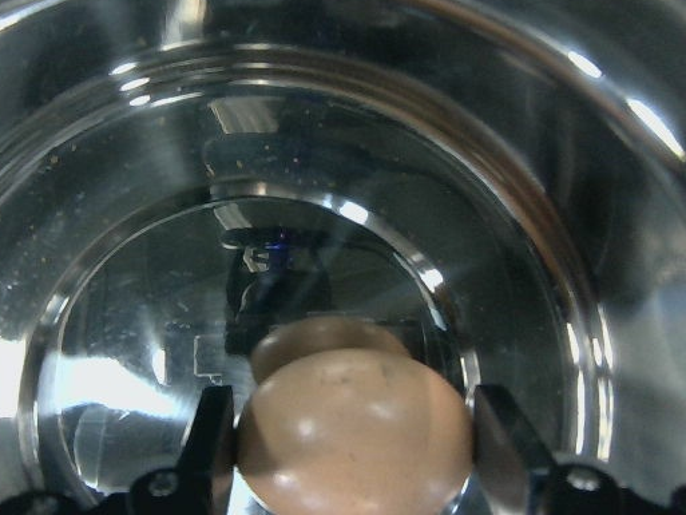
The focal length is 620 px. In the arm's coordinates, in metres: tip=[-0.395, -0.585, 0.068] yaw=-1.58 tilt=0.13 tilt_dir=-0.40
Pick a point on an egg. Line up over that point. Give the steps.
Egg: at (352, 431)
Spot straight below the gripper: (352, 418)
Gap right in the image ~ -0.003 m
Gap up in the image ~ 0.007 m, after correcting for the viewing angle (in raw pixels, the point is below the landing spot)
Image right, in the arm's axes = (cos(yaw), sin(yaw)) = (cos(-1.58), sin(-1.58)) = (-0.009, -1.000)
Image up, in the arm's axes = (-sin(yaw), cos(yaw)) = (1.000, -0.009)
Move = gap right * image right + gap up * image up = -0.003 * (-0.009, -1.000) + 0.007 * (1.000, -0.009) = (0.007, 0.003) m
New position = tip + move = (-0.395, -0.585) + (0.007, 0.003) = (-0.388, -0.582) m
Length of the move = sqrt(0.007**2 + 0.003**2) = 0.008 m
Already lined up (within 0.02 m)? 0.008 < 0.02, so yes
